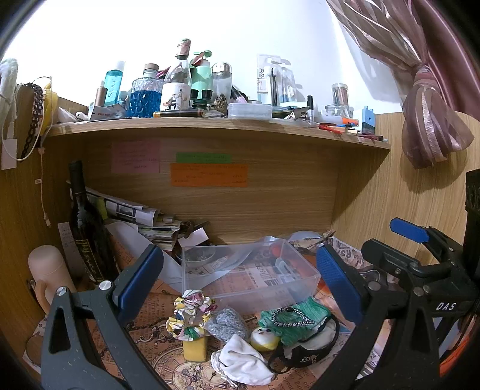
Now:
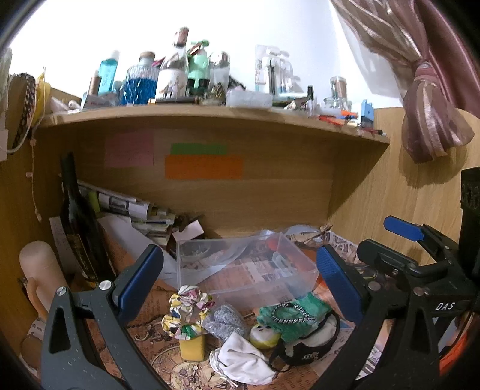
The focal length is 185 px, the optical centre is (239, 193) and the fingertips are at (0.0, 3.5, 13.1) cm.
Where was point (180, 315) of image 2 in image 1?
[184, 317]
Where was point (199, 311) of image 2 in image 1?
[202, 314]
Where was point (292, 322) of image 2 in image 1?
[292, 325]
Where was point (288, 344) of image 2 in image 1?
[287, 347]
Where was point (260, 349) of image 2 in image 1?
[259, 351]
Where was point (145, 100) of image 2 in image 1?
[150, 112]
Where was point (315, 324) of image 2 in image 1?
[315, 328]
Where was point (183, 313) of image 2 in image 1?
[187, 315]
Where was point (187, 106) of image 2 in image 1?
[191, 118]
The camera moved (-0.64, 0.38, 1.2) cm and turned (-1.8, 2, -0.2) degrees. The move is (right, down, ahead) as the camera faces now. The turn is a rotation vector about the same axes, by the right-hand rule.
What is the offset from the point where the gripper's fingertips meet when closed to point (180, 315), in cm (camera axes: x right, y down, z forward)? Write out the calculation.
Same point in image 1: (184, 317)
Lens distortion: too large to triangulate
Depth by eye ≈ 19.5 cm
Right of the camera ≈ -7.7 cm
Down from the camera ≈ 16.0 cm
From the fingertips = (right, down, depth) − fingertips = (-7.7, 16.0, 19.5) − (0.0, 3.5, 13.1) = (-7.7, 12.5, 6.4) cm
If I closed now, would that point be between the fingertips? no
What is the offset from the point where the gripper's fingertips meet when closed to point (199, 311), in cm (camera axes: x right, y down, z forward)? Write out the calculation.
Same point in image 1: (202, 314)
Lens distortion: too large to triangulate
Depth by eye ≈ 22.3 cm
Right of the camera ≈ -5.8 cm
Down from the camera ≈ 17.0 cm
From the fingertips = (right, down, depth) − fingertips = (-5.8, 17.0, 22.3) − (0.0, 3.5, 13.1) = (-5.8, 13.5, 9.2) cm
If I closed now, would that point be between the fingertips? no
